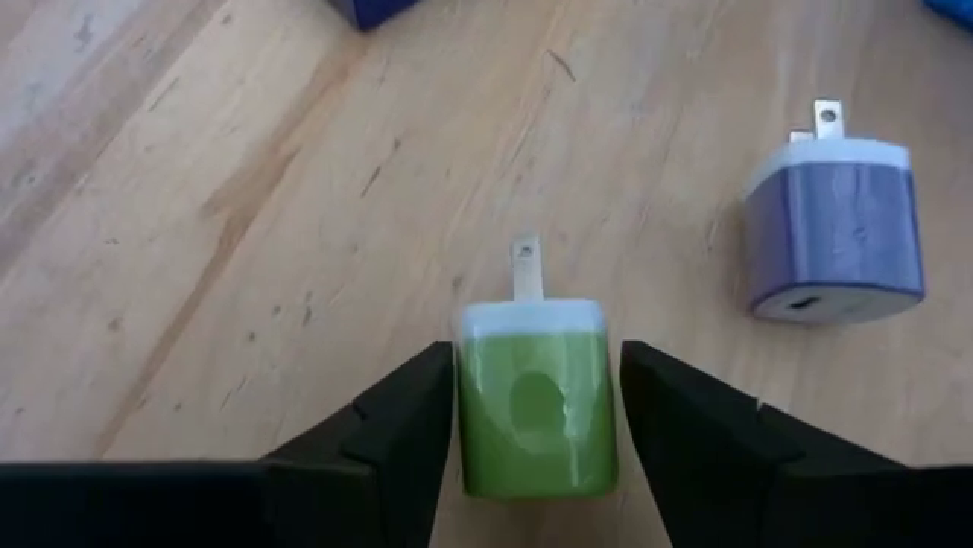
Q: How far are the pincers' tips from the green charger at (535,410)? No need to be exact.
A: 2 cm in a straight line.
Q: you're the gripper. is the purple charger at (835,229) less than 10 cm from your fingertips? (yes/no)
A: yes
